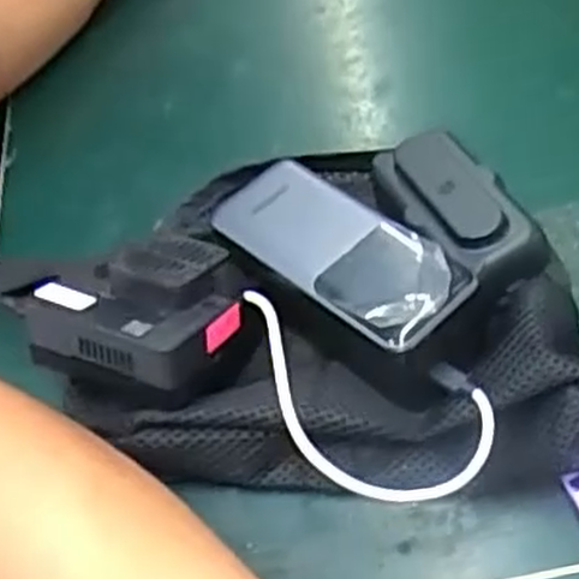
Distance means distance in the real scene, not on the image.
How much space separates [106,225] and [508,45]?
0.26 meters

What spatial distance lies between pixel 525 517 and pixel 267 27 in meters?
0.35

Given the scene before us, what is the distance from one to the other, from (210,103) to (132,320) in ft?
0.64

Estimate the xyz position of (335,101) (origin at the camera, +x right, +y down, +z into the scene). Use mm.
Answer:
(29, -110, 525)

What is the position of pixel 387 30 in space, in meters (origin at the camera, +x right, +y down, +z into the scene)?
(0.062, -0.161, 0.555)

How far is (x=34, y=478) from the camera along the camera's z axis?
1.005 feet

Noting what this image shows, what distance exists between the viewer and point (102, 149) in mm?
534

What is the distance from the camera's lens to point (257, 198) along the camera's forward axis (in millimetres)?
429

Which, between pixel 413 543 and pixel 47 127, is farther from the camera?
pixel 47 127

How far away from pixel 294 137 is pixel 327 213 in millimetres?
119

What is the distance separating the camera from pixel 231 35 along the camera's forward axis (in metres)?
0.57

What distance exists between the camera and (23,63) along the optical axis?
1.870 ft

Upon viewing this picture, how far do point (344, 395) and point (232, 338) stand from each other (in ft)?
0.19

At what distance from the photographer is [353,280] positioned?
38.5 cm

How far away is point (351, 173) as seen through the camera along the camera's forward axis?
1.597ft

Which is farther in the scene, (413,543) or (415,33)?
(415,33)

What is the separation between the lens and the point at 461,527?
0.37m

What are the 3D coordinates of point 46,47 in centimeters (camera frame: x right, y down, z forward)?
(-14.5, -14.8, 58.5)

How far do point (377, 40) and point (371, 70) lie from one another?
0.03 meters

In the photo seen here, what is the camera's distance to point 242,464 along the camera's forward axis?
39.0 cm
